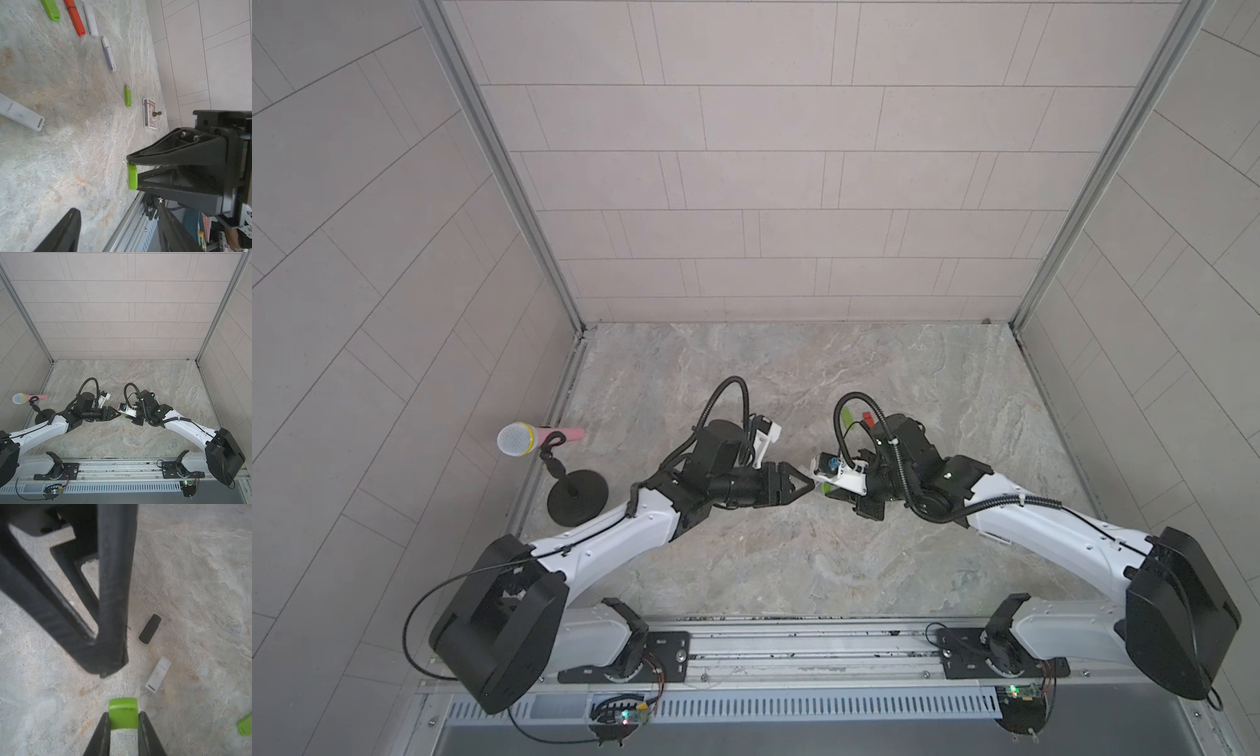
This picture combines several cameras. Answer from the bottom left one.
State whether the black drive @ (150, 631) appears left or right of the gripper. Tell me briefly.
The black drive @ (150, 631) is positioned to the gripper's right.
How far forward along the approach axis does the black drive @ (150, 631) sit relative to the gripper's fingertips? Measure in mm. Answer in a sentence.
The fingertips would draw level with the black drive @ (150, 631) after a forward move of 159 millimeters.
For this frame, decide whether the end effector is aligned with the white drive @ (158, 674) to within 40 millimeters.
No
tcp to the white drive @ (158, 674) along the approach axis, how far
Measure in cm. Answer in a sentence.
The remaining forward travel before the fingers are even with the white drive @ (158, 674) is 12 centimeters.
